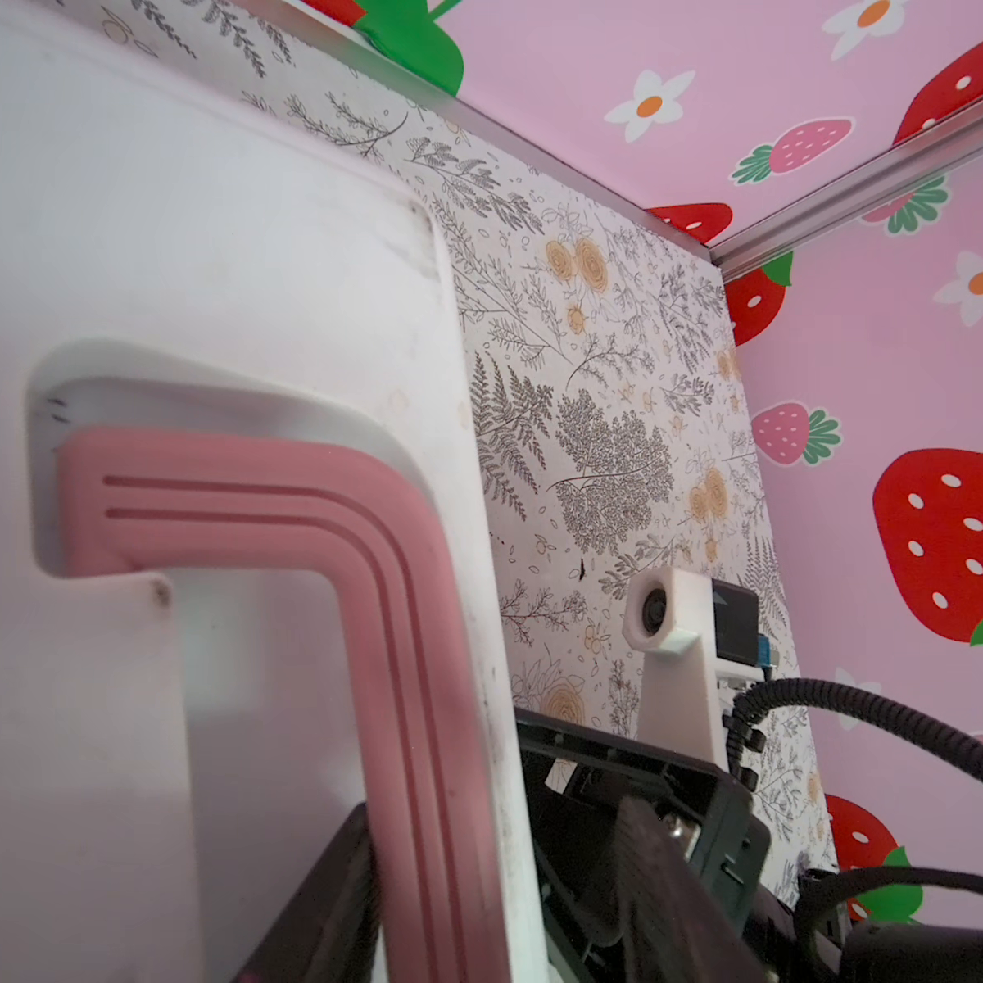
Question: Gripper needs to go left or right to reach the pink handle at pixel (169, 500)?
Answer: left

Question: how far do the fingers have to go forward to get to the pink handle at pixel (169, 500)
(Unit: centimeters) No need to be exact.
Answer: 1 centimeter

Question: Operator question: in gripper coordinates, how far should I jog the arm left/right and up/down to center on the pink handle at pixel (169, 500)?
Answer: 1.8 inches left / 2.2 inches up

